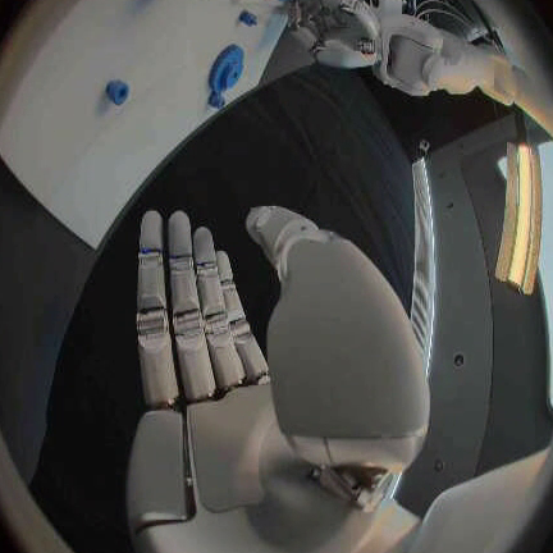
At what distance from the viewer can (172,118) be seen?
15.3 centimetres

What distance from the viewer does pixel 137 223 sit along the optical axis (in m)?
0.176

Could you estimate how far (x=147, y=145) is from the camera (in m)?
0.143

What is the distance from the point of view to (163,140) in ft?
0.538

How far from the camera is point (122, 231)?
16.3 centimetres

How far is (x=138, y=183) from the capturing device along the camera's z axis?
0.547 ft
